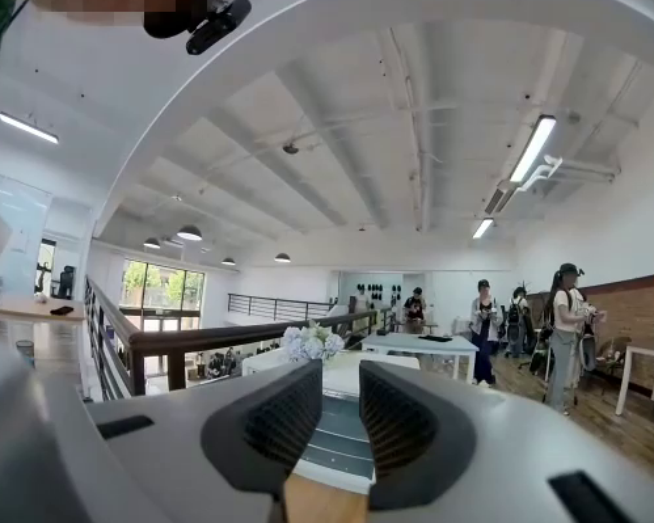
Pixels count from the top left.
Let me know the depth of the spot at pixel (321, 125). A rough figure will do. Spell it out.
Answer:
nine feet
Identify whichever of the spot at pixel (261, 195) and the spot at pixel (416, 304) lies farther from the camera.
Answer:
the spot at pixel (261, 195)
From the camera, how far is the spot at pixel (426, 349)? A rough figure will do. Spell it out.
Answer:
six feet
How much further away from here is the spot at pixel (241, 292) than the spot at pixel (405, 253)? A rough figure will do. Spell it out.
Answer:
six feet
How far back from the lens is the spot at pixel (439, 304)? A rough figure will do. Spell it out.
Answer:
eighteen feet
